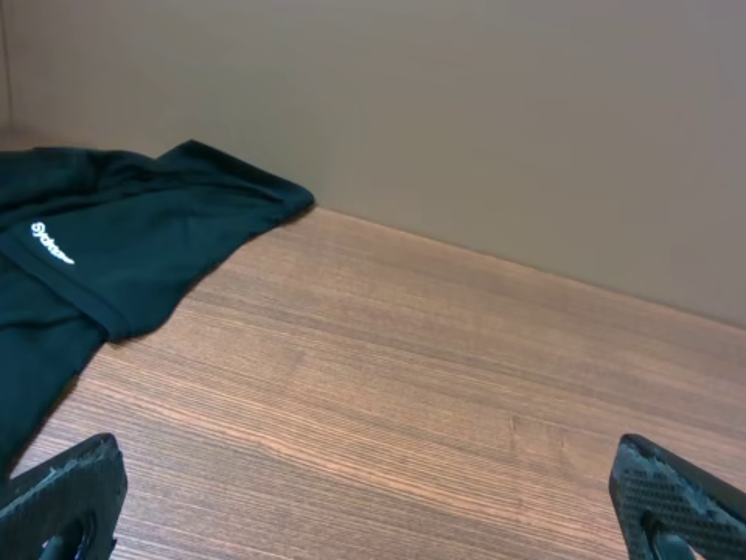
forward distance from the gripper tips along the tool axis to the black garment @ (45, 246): 0.298 m
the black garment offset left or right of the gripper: Left by 0.260 m
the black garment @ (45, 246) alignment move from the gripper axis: Left by 0.260 m / down by 0.079 m
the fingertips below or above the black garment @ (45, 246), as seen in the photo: Below
